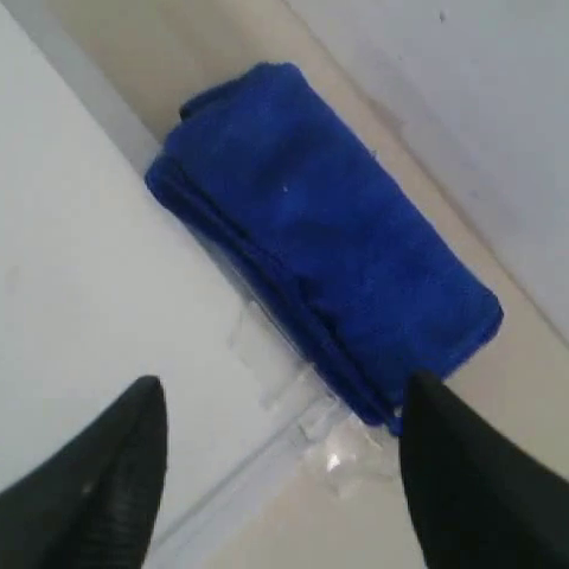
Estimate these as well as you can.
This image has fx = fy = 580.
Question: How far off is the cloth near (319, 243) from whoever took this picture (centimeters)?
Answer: About 21.5 centimeters

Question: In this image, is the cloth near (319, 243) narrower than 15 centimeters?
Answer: Yes

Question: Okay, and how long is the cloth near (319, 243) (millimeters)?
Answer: About 143 millimeters

